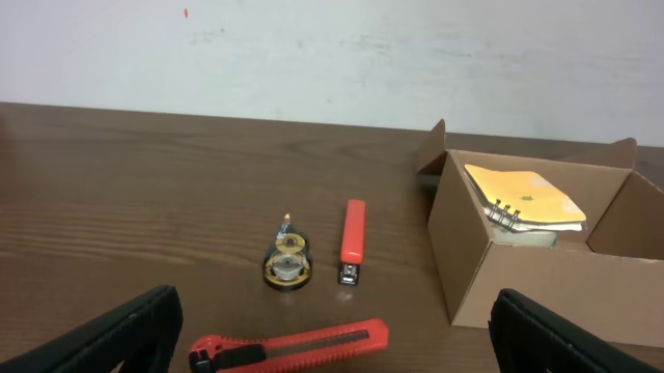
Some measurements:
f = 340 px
Along where the gripper points, the separation between its tips and the box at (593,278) is 11.4 cm.
Right now, the yellow spiral notebook is 24.7 cm from the gripper tips.
The arm's lateral step to align the jaws with the box is 18.5 cm to the right.
